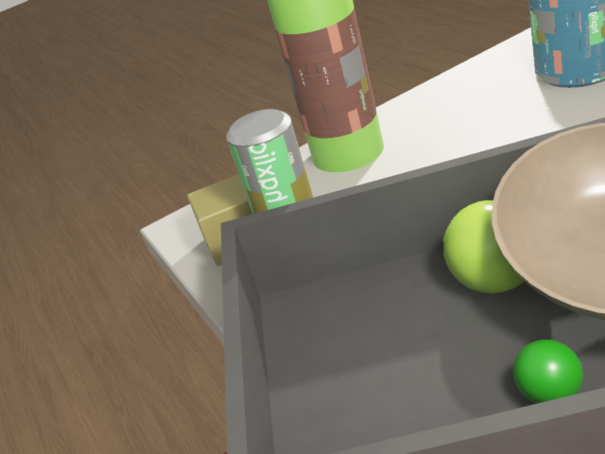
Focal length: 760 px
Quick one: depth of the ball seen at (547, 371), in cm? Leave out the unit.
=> 45.4
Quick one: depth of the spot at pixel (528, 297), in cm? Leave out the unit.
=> 55.8
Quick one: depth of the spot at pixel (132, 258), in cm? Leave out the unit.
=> 187.9
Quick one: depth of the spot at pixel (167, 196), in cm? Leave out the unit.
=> 209.4
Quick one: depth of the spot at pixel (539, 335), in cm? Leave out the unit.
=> 52.6
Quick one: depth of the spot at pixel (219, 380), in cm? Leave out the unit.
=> 145.1
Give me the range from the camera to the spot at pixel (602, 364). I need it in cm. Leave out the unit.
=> 49.3
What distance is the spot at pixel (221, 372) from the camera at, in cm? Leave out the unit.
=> 146.9
